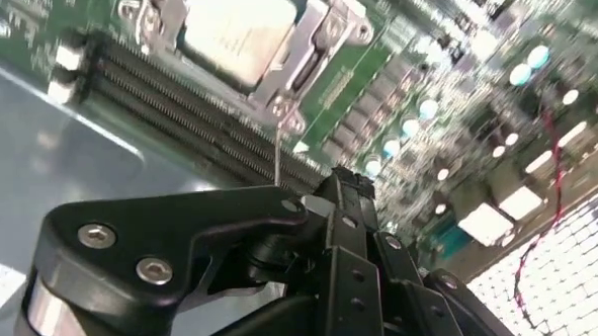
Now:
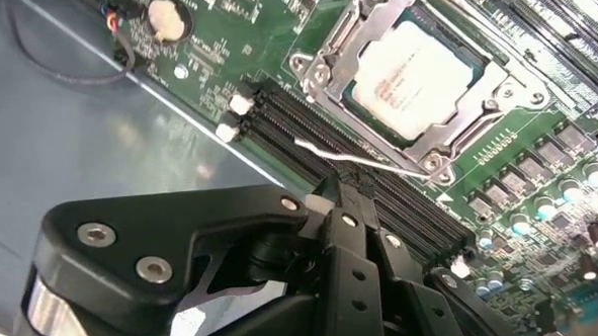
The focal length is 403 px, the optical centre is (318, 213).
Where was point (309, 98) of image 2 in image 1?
[144, 50]
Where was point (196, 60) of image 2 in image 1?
[17, 14]
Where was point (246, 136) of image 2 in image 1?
[87, 97]
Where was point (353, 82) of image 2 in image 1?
[184, 27]
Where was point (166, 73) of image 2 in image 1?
out of view
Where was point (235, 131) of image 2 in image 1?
[69, 90]
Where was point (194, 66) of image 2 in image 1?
[16, 21]
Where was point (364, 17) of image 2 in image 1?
out of view
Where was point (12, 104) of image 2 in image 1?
out of view
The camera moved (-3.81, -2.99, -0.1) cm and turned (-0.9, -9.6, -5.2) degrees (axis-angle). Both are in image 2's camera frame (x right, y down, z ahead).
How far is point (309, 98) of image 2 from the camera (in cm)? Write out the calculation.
In image 1: (144, 50)
Lens distortion: small
Corrected for the turn = (144, 50) rotated by (0.9, 9.6, 5.2) degrees = (233, 40)
Parallax in x = 233 - 309 = -76 px
Pixels from centre = 233 - 318 = -85 px
Depth = (focal length * move right - pixels from centre * move ahead) / parallax = (403 * (-3.81) - (-85) * (-0.1)) / (-76) = (-1535.43 - 8.5) / (-76) = -1543.93 / (-76) = 20.3 cm
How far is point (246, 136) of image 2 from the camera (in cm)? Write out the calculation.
In image 1: (87, 97)
Lens distortion: small
Corrected for the turn = (87, 97) rotated by (0.9, 9.6, 5.2) degrees = (179, 83)
Parallax in x = 179 - 246 = -67 px
Pixels from centre = 179 - 318 = -139 px
Depth = (focal length * move right - pixels from centre * move ahead) / parallax = (403 * (-3.81) - (-139) * (-0.1)) / (-67) = (-1535.43 - 13.9) / (-67) = -1549.33 / (-67) = 23.1 cm
